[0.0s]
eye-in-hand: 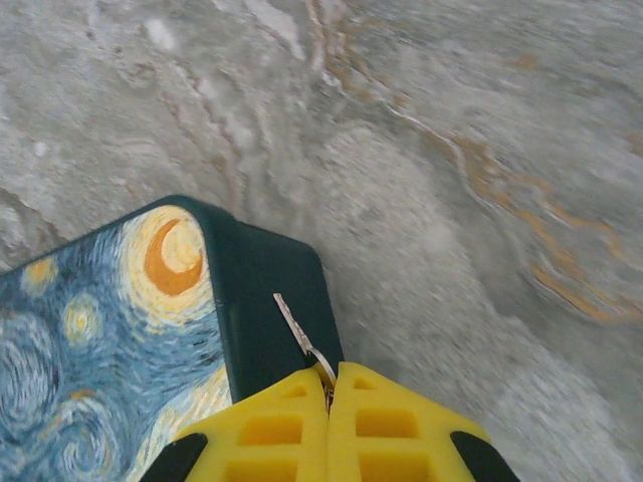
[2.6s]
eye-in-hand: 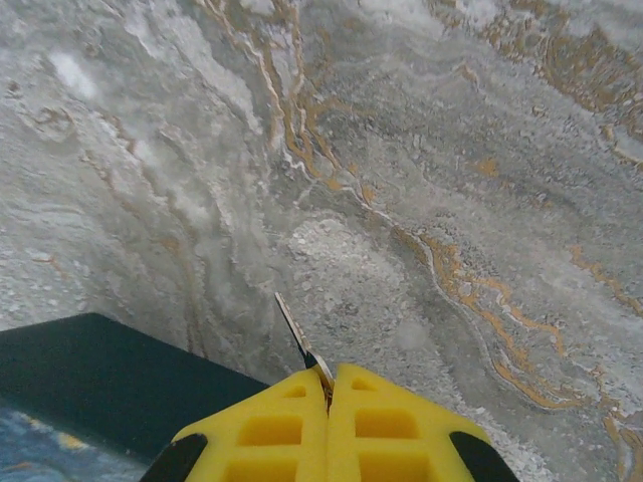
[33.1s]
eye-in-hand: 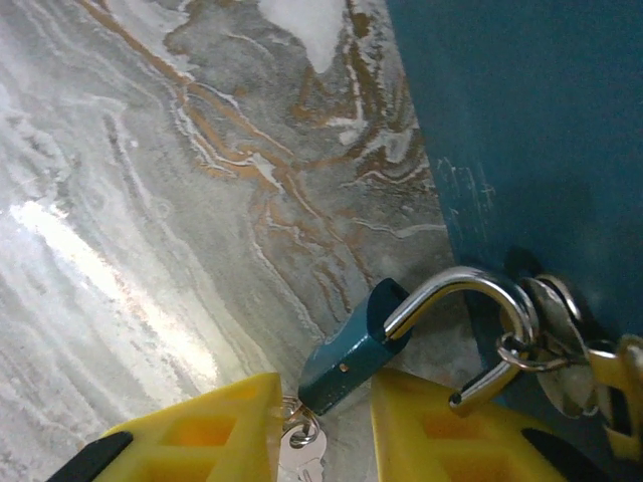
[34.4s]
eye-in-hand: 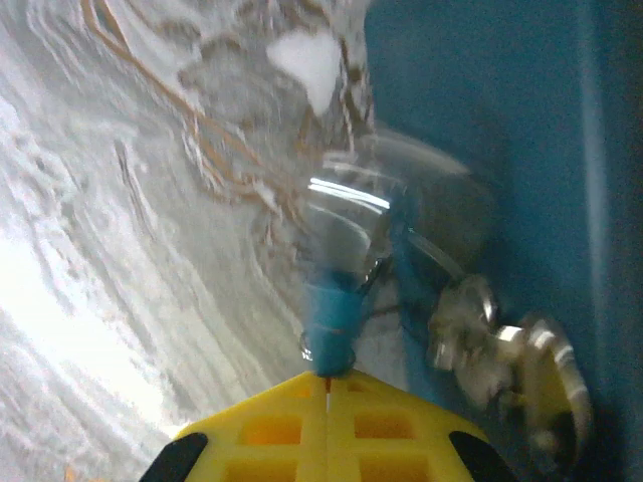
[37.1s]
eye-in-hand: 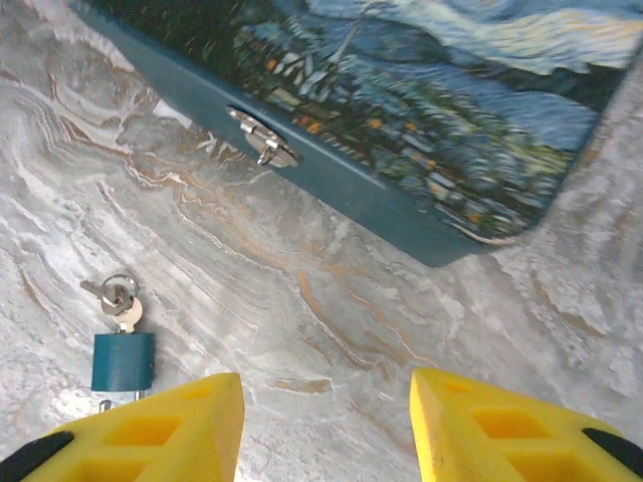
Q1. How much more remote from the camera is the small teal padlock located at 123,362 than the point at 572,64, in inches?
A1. 2.3

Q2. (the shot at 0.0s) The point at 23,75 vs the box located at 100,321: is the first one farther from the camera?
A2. Yep.

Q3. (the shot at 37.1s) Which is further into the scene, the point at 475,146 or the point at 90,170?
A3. point at 90,170

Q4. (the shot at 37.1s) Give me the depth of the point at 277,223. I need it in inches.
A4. 7.3

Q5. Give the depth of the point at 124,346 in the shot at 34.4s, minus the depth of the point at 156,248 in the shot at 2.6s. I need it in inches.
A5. -3.0

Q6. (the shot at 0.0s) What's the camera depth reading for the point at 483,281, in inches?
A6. 5.6

